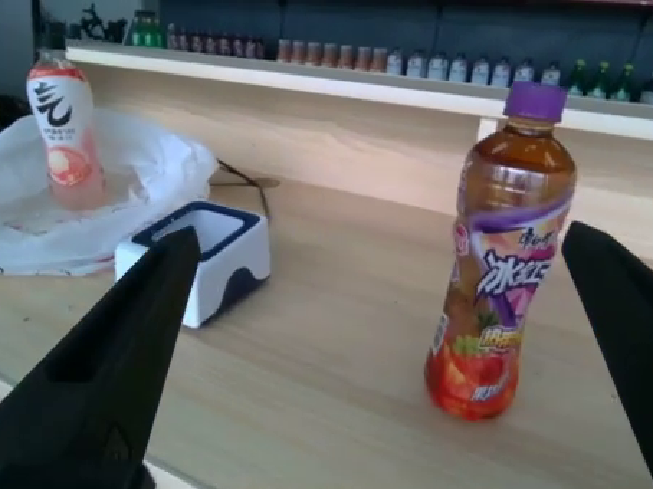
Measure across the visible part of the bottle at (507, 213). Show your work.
Real span ≈ 21.1 cm
Edges: (451, 411), (545, 85)
Span in the image = sqrt((545 - 451)^2 + (411 - 85)^2) = 339 px
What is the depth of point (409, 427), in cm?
31.8
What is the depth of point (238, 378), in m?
0.352
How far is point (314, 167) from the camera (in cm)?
74.0
